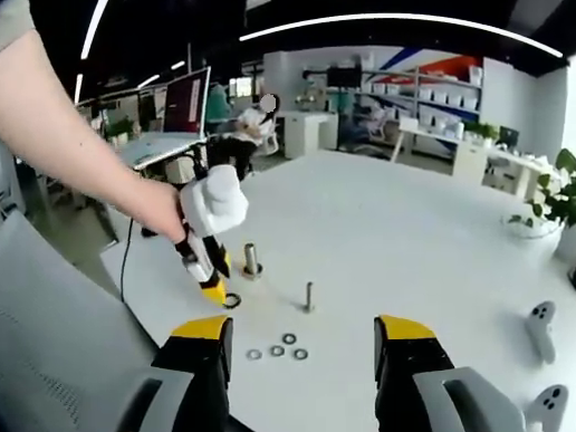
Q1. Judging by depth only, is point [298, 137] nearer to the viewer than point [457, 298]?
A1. no

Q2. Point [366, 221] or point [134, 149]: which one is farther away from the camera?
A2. point [134, 149]

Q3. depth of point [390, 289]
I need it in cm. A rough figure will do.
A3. 37 cm

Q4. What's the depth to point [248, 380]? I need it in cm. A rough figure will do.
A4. 24 cm

